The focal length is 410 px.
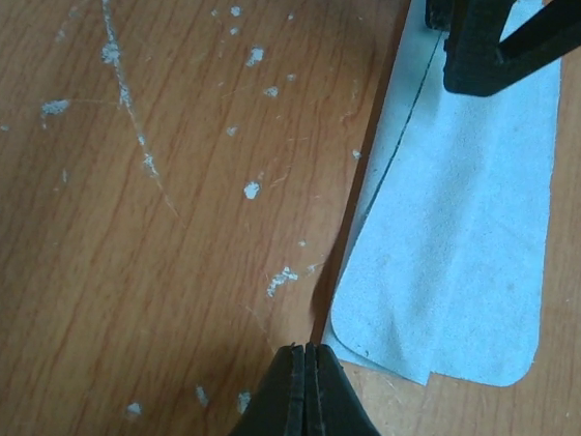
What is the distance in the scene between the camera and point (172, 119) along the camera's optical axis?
0.11 meters

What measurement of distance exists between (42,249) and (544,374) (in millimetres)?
148

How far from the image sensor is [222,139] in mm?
115

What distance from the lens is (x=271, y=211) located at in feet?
0.37

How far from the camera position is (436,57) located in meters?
0.13

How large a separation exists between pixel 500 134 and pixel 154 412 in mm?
133

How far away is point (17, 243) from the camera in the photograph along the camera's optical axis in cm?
10.0

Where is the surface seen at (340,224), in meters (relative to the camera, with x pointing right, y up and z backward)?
(0.014, -0.002, -0.117)

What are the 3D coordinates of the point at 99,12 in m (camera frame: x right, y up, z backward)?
(-0.053, 0.057, -0.114)

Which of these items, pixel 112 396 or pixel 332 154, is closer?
pixel 112 396

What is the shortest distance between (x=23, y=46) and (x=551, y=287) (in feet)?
0.56

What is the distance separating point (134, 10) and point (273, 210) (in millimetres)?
70

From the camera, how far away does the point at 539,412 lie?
0.12 meters

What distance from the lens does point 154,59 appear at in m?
0.12

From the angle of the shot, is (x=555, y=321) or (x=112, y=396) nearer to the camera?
(x=112, y=396)

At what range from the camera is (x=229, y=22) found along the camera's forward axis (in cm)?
12.1

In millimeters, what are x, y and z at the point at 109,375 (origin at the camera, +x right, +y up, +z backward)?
(-44, -39, -99)

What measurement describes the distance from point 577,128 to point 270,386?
140 millimetres

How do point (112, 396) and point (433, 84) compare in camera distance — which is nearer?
point (112, 396)

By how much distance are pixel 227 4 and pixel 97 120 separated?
5.2cm

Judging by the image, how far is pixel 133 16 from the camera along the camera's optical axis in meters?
0.12
